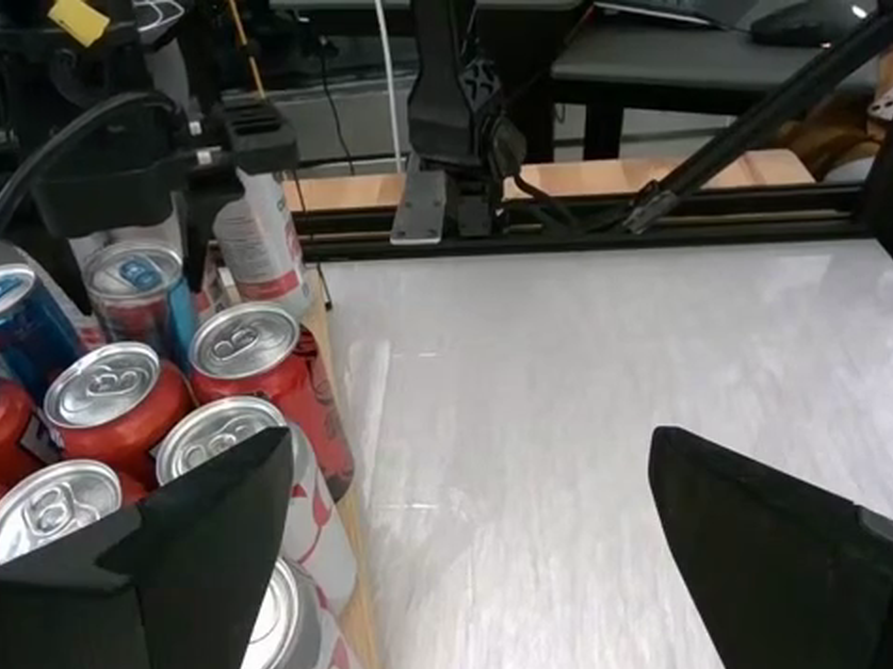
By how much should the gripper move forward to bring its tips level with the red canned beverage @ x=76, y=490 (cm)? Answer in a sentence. Only counting the approach direction, the red canned beverage @ x=76, y=490 is forward of the fingertip plane by 10.0 centimeters.
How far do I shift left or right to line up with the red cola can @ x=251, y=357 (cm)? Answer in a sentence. To line the gripper up with the red cola can @ x=251, y=357, it needs to move 8.3 centimeters left.
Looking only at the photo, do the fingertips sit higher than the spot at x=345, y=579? Yes.
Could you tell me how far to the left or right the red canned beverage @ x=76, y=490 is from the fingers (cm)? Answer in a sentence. The side-to-side move that centers the gripper on the red canned beverage @ x=76, y=490 is 13.7 centimeters left.
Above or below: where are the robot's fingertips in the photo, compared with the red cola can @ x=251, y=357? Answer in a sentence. The robot's fingertips appear below the red cola can @ x=251, y=357 in the photo.
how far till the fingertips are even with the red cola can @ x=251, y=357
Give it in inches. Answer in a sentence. Ignoring sideways offset, the red cola can @ x=251, y=357 is ahead of the fingertips along the approach axis by 6.4 inches.
